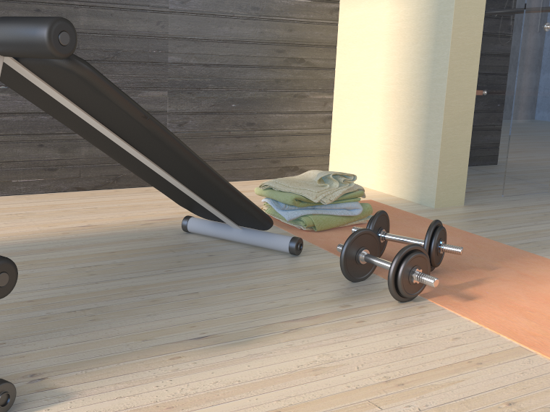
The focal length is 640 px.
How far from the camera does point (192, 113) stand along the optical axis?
10.9ft

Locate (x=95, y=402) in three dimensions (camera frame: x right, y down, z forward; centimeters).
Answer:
(-36, 39, 128)

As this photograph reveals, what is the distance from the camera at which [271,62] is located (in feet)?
11.5

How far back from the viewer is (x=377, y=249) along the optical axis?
6.81 feet

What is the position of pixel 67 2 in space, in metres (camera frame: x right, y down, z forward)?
(-0.96, -0.94, 2.89)

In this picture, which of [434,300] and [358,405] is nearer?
[358,405]

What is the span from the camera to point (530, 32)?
3254 mm

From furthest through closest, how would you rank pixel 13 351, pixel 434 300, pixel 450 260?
pixel 450 260, pixel 434 300, pixel 13 351

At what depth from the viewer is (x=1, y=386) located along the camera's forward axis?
3.91 ft

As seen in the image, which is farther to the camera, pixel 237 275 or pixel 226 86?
pixel 226 86

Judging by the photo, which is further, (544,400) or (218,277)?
(218,277)

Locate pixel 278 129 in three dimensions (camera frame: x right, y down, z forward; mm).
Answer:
(18, -436, 3620)

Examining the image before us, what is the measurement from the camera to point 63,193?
3060 mm

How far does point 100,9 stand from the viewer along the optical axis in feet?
9.77

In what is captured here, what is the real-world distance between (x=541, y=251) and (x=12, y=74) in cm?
199

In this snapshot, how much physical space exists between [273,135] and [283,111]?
0.48 feet

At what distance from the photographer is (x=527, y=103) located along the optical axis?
336 cm

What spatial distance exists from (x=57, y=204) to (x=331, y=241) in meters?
1.25

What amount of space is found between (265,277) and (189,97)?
155 centimetres

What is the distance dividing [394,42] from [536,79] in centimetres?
76

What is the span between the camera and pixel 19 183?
2.96 meters

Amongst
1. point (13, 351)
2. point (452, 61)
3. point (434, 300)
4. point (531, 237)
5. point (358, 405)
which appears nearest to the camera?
point (358, 405)

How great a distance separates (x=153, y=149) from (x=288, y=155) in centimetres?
202
